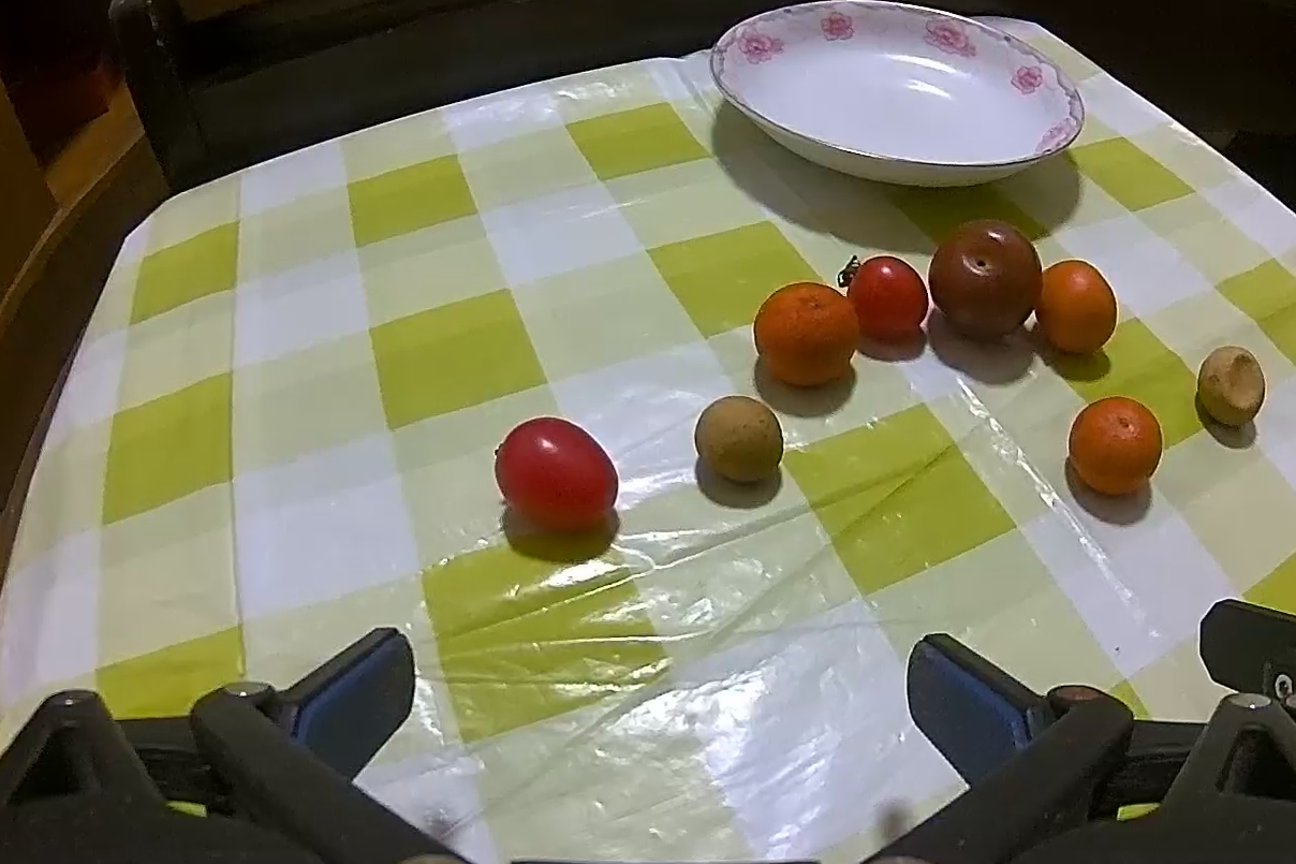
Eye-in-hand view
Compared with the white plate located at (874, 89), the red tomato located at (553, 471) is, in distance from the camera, closer.
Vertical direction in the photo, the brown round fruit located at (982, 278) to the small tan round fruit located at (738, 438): down.
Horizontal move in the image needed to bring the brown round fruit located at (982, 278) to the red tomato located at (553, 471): left.
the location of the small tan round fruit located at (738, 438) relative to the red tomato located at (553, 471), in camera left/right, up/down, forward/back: 5.1 cm to the right, 0.9 cm up and 1.4 cm forward
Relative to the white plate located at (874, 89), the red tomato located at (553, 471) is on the left in the image.
